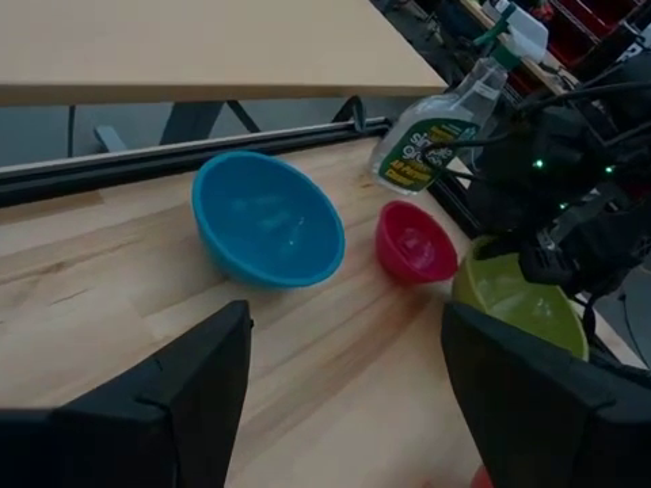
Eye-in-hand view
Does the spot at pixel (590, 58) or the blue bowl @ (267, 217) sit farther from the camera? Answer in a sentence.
The spot at pixel (590, 58) sits farther back.
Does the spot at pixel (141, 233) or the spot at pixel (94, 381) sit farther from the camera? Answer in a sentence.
The spot at pixel (141, 233) sits farther back.
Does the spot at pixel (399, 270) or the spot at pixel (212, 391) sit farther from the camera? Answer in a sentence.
The spot at pixel (399, 270) sits farther back.
